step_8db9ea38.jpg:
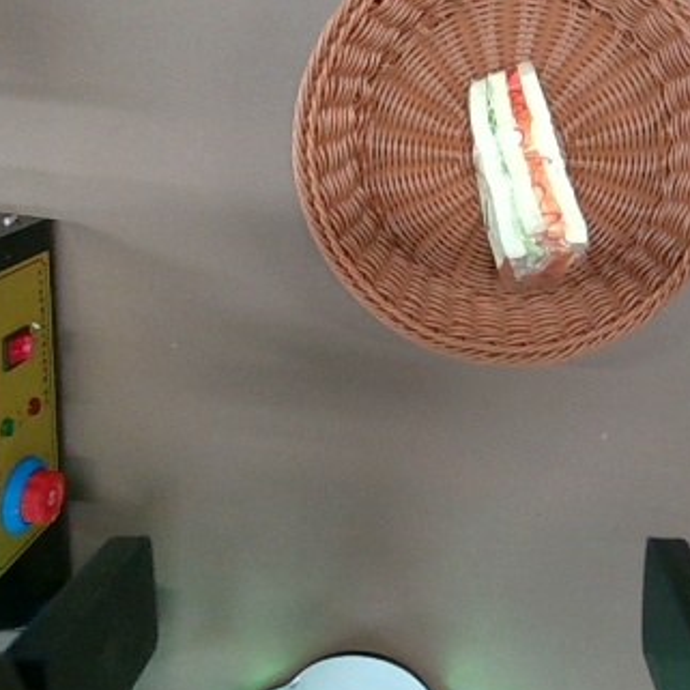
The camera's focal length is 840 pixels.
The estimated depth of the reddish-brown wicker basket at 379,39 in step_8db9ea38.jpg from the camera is 563 millimeters.
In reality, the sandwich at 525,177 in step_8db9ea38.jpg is 54 millimeters wide.
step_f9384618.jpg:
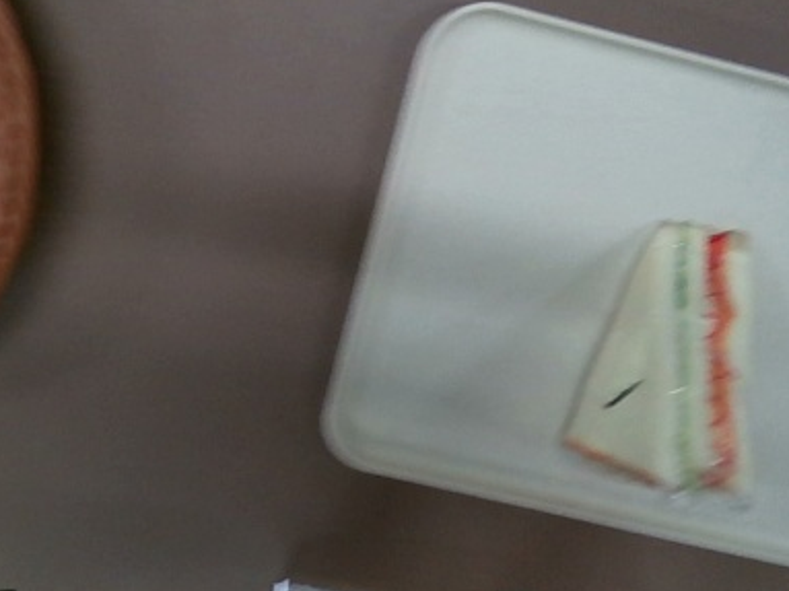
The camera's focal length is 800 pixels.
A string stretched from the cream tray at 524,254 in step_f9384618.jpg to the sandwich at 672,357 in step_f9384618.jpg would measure 94 millimeters.
